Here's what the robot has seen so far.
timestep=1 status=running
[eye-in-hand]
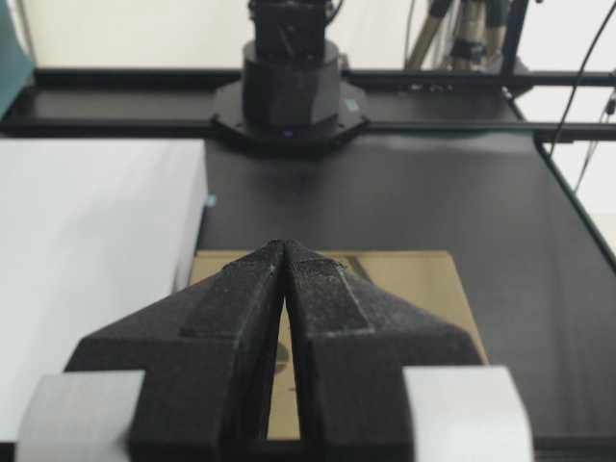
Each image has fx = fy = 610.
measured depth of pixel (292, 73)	608 millimeters
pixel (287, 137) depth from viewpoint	651 millimeters
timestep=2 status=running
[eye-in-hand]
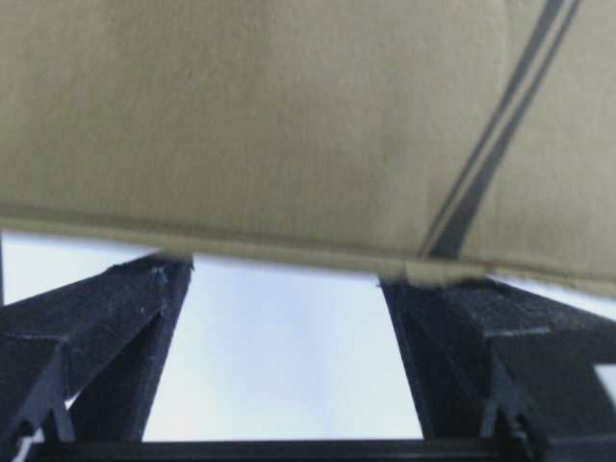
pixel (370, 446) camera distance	83 millimeters
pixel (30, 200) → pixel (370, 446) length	98 millimeters
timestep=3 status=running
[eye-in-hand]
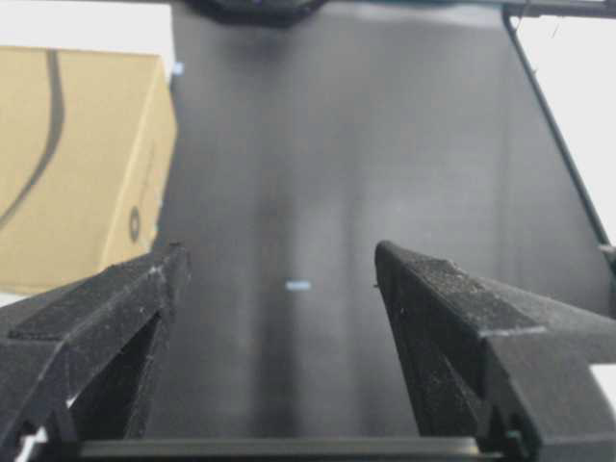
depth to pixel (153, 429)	395 millimeters
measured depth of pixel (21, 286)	318 millimeters
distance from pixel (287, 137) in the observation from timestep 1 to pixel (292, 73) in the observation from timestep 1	71 millimeters
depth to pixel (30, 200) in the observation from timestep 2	140 millimeters
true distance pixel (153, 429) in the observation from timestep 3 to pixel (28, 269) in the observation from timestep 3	139 millimeters
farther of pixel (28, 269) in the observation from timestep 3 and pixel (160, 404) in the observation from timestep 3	pixel (160, 404) in the observation from timestep 3
